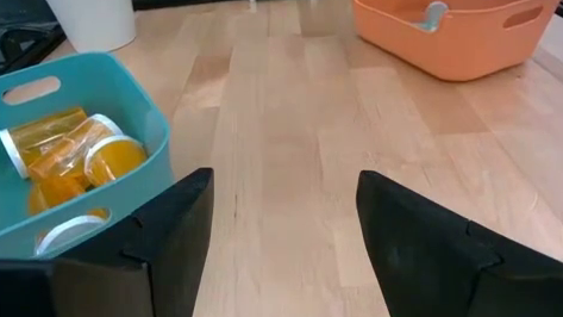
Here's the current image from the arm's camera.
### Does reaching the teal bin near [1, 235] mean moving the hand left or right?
left

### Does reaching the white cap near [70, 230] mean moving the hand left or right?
left

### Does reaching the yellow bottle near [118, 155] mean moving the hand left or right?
left

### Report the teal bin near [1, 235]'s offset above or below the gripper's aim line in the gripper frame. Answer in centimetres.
down: 5.7 centimetres

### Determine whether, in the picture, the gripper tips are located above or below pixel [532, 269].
above

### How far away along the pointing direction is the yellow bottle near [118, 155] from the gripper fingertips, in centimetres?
16.9 centimetres

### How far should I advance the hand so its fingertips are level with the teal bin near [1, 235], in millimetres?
56 millimetres

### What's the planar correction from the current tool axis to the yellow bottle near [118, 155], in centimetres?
left: 11.2 centimetres / down: 6.8 centimetres

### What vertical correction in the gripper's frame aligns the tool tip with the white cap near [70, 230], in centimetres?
down: 7.1 centimetres

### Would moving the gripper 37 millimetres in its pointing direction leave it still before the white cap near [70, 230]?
yes

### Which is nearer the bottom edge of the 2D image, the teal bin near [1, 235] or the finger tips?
the teal bin near [1, 235]

